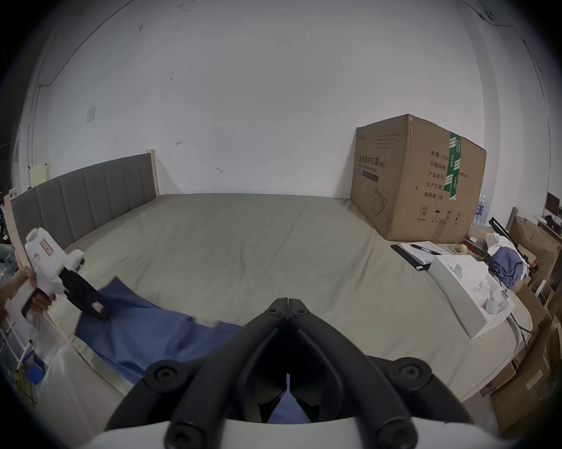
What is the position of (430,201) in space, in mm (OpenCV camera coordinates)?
(595, -93, 541)

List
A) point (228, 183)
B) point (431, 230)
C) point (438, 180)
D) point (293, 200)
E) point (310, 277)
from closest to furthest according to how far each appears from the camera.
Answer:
point (310, 277) → point (438, 180) → point (431, 230) → point (293, 200) → point (228, 183)

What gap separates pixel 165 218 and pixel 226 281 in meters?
0.593

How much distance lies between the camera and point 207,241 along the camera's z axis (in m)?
0.580

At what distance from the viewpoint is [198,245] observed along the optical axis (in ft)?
1.803

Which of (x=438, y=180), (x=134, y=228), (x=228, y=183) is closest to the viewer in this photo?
(x=438, y=180)

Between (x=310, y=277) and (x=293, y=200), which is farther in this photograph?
(x=293, y=200)

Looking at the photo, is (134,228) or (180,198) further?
(180,198)

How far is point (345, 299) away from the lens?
36.0cm

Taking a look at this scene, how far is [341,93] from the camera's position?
906 millimetres

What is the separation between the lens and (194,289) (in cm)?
37.0

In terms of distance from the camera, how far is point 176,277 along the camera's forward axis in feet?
1.317

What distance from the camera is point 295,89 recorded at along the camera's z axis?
927 mm

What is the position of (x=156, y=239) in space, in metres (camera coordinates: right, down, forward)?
(-0.474, 0.056, 0.571)

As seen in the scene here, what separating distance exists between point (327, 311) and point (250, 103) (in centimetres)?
120.7

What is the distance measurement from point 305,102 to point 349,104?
0.284 m

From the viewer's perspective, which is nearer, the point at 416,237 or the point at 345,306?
the point at 345,306

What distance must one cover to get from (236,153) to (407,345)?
1267mm

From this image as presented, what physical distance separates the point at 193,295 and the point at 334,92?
127.7 cm

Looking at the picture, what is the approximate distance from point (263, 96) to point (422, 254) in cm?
121.4

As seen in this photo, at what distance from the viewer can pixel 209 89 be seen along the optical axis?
941 mm

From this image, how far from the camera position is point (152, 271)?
408 mm

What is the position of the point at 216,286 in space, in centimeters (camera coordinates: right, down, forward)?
(-15.4, 14.6, 39.0)
